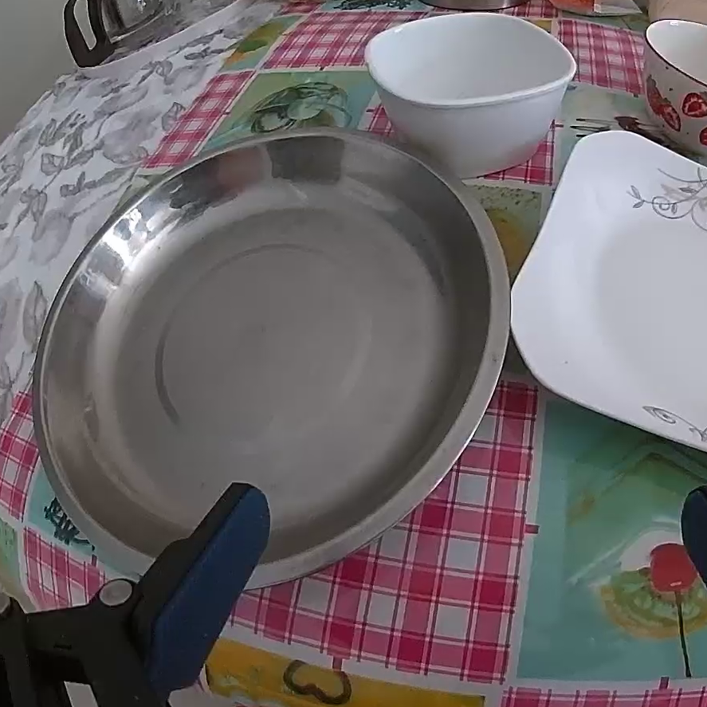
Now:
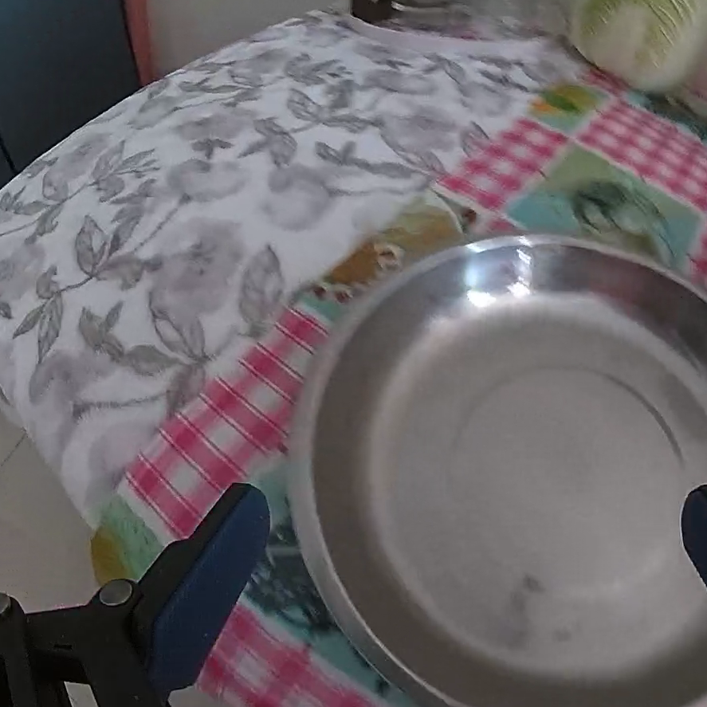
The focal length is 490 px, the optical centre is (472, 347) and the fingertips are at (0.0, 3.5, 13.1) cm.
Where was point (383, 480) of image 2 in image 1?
[110, 415]
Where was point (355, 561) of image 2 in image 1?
[96, 483]
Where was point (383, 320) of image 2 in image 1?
[81, 299]
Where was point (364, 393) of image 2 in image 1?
[84, 358]
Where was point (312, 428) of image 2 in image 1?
[42, 406]
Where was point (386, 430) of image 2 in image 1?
[103, 379]
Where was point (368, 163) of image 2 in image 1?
[95, 181]
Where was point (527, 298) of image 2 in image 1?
[195, 220]
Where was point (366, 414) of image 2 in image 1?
[87, 373]
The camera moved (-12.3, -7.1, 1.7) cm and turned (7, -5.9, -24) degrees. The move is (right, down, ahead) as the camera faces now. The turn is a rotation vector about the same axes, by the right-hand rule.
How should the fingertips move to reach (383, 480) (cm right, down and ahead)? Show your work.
Match in image 1: (110, 415)
Lens distortion: too large to triangulate
Estimated depth ≈ 19.3 cm
Right of the camera ≈ -3.6 cm
Down from the camera ≈ 5.4 cm
From the fingertips = (right, down, depth) - fingertips = (-3.6, 5.4, 19.3) - (0.0, 3.5, 13.1) = (-3.6, 1.9, 6.2) cm
Would closing now pinch that exact spot? no
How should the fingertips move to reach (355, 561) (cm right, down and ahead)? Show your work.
Match in image 1: (96, 483)
Lens distortion: too large to triangulate
Estimated depth ≈ 15.8 cm
Right of the camera ≈ -4.1 cm
Down from the camera ≈ 7.6 cm
From the fingertips = (right, down, depth) - fingertips = (-4.1, 7.6, 15.8) - (0.0, 3.5, 13.1) = (-4.1, 4.1, 2.7) cm
Would closing now pinch that exact spot? no
